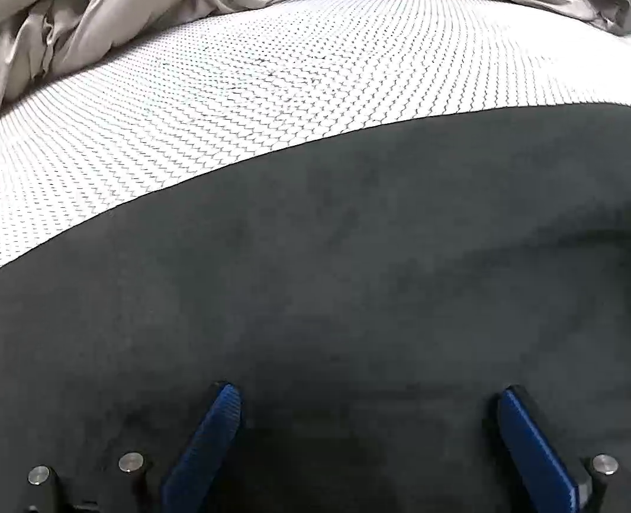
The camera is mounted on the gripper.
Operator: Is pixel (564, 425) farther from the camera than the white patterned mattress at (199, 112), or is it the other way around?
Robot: The white patterned mattress at (199, 112), it's more distant.
